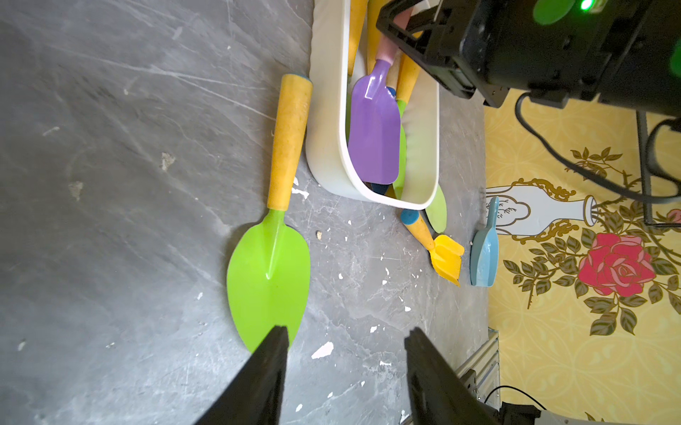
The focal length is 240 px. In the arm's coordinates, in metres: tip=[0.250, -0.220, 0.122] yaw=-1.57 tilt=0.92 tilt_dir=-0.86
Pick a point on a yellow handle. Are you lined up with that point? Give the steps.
Yellow handle: pixel (289, 142)
Spot straight below the gripper: (235, 289)
Error right in the image ~ 0.029 m
Error up in the image ~ 0.105 m
Image right, in the arm's axes = (cos(yaw), sin(yaw)) = (cos(-1.57), sin(-1.57)) = (0.001, -1.000)
Image up, in the arm's axes = (-sin(yaw), cos(yaw)) = (1.000, 0.001)
Move = error right * image right + error up * image up = 0.029 * (0.001, -1.000) + 0.105 * (1.000, 0.001) = (0.105, -0.029) m
Goal = tip + move = (0.250, -0.220) + (0.105, -0.029) = (0.355, -0.249) m
Length of the move = sqrt(0.105**2 + (-0.029)**2) = 0.109 m
Lined up (within 0.02 m)? 0.109 >= 0.02, so no
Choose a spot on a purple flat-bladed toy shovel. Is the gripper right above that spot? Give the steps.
Purple flat-bladed toy shovel: pixel (375, 135)
Spot straight below the gripper: (235, 289)
Error right in the image ~ 0.123 m
Error up in the image ~ 0.130 m
Image right, in the arm's axes = (cos(yaw), sin(yaw)) = (cos(-1.57), sin(-1.57)) = (0.001, -1.000)
Image up, in the arm's axes = (-sin(yaw), cos(yaw)) = (1.000, 0.001)
Move = error right * image right + error up * image up = 0.123 * (0.001, -1.000) + 0.130 * (1.000, 0.001) = (0.130, -0.123) m
Goal = tip + move = (0.250, -0.220) + (0.130, -0.123) = (0.380, -0.343) m
Length of the move = sqrt(0.130**2 + (-0.123)**2) = 0.179 m
Lined up (within 0.02 m)? 0.179 >= 0.02, so no
